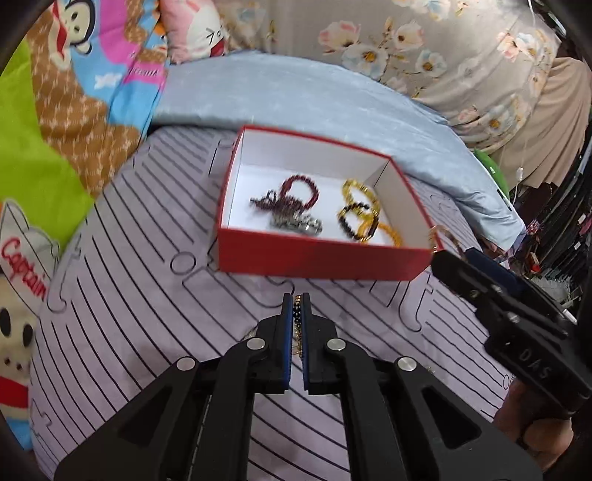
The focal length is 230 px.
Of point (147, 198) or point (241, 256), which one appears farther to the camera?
point (147, 198)

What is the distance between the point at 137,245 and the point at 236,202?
0.13 metres

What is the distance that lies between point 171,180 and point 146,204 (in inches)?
2.03

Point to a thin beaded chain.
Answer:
(296, 318)

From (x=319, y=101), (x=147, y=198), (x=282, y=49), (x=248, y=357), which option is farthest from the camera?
(x=282, y=49)

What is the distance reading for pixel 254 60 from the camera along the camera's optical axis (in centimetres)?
69.5

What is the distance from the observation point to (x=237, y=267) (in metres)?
0.20

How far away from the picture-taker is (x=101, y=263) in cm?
16.6

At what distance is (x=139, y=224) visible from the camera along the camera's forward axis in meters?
0.21

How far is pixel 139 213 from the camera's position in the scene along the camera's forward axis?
0.703 feet

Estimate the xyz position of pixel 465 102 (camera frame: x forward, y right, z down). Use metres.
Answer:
(0.790, 0.903, -0.734)

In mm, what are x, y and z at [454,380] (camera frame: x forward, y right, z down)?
(181, 187, 166)

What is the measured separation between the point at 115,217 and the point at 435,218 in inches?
19.17

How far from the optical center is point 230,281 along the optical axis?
201 mm

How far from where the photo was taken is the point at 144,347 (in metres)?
0.14

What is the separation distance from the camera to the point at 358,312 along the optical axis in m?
0.21

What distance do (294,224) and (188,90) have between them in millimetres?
413

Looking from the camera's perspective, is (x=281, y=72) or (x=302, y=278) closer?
(x=302, y=278)
